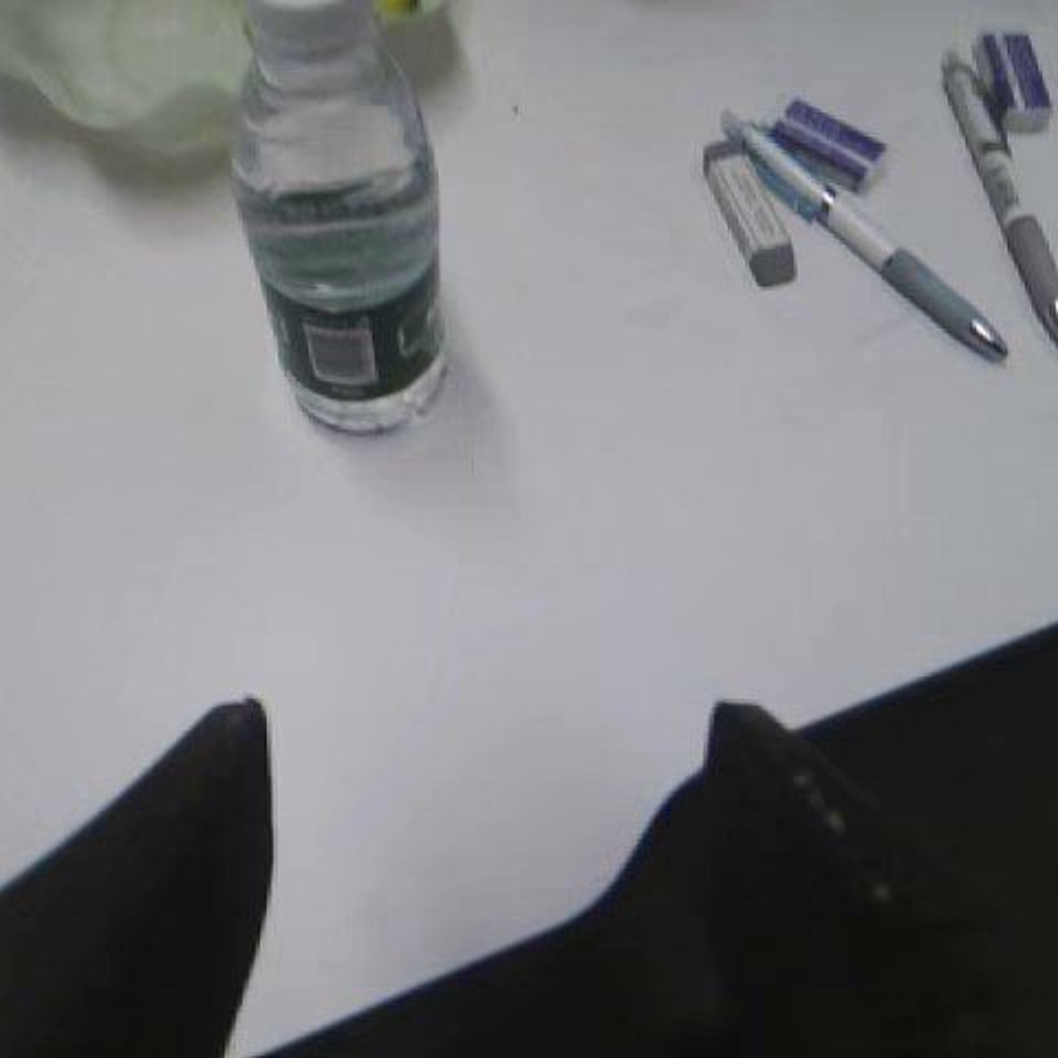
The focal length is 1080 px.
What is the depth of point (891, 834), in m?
0.091
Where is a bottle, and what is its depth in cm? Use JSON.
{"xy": [333, 159], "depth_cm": 27.1}
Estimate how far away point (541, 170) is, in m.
0.450
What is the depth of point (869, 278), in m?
0.423
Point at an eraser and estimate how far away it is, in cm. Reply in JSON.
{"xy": [739, 197], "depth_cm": 43.9}
